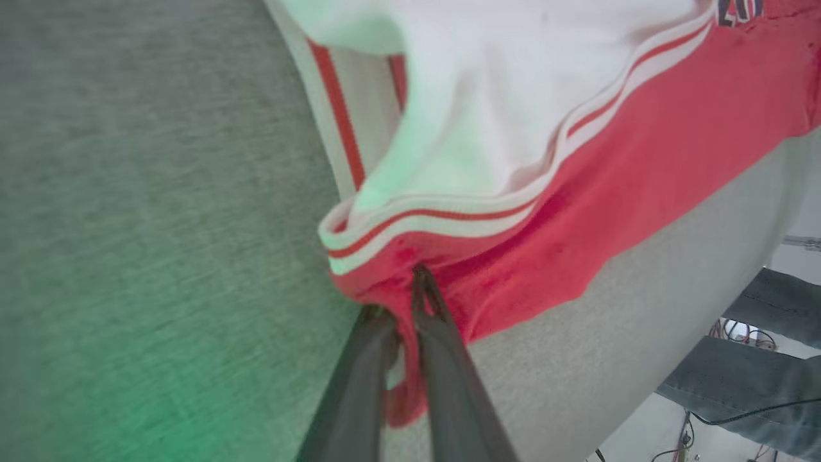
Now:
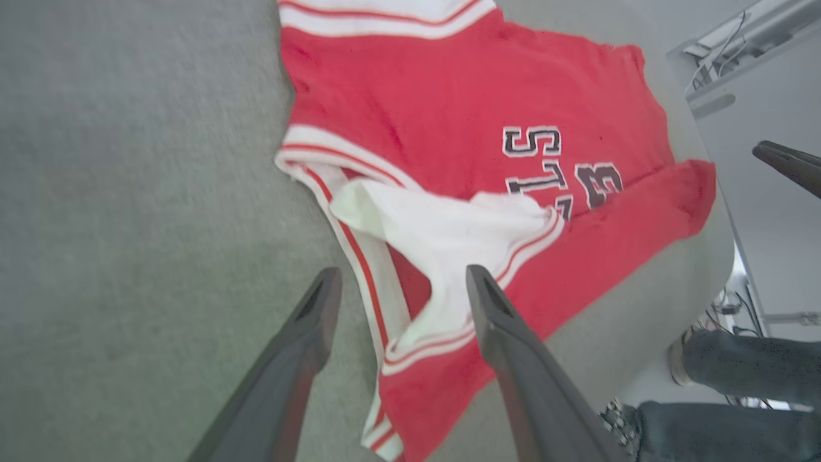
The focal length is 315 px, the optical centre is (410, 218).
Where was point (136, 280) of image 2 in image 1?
out of view
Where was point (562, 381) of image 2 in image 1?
on the gripper
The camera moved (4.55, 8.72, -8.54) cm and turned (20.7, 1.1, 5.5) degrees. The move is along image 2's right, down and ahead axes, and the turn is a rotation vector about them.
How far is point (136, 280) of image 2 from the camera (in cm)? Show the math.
Match in image 1: out of view, so can't triangulate
Depth by eye ≈ 12.6 cm
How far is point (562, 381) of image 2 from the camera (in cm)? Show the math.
Match in image 1: it moves with the camera, so can't triangulate
Depth by eye ≈ 6.3 cm
